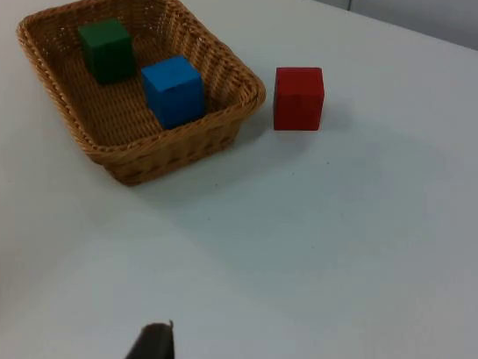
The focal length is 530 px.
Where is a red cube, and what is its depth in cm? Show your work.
Location: (299, 85)
Edge pixels: (299, 68), (299, 130)
Size in the image = 130 - 68 = 62 px
True size ≈ 6.6 cm
Depth = focal length * true size / size in the image = 530 * 6.6 / 62 = 56.4 cm
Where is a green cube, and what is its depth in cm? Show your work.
Location: (106, 41)
Edge pixels: (101, 21), (114, 81)
Size in the image = sqrt((114 - 101)^2 + (81 - 21)^2) = 61 px
True size ≈ 7.0 cm
Depth = focal length * true size / size in the image = 530 * 7.0 / 61 = 60.8 cm
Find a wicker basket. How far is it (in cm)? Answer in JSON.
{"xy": [108, 118], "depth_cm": 60.2}
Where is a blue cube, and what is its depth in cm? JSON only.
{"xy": [173, 84], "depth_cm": 54.8}
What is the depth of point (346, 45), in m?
0.696
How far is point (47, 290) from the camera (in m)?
0.464
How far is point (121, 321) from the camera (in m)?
0.441
